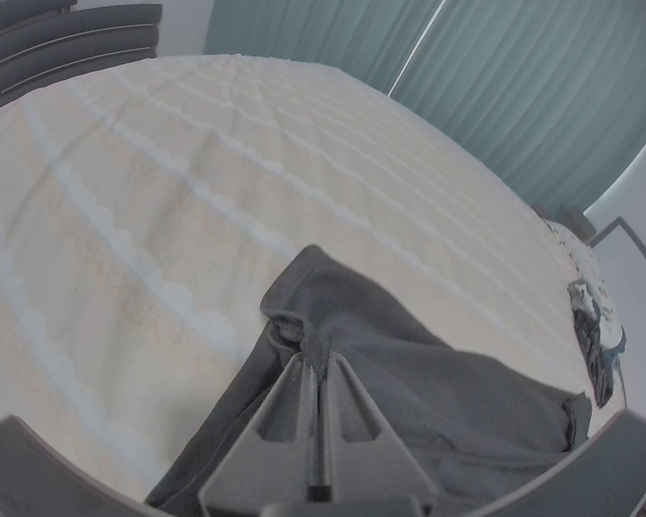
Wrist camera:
Tell me the distance between point 155,145 and point 268,281.
A) 0.365 m B) 0.179 m
B
As seen in the photo, which lies farther from the camera: point 155,145 or point 264,96?
A) point 155,145 B) point 264,96
B
depth of point 426,339
A) 0.146 m B) 0.068 m
A
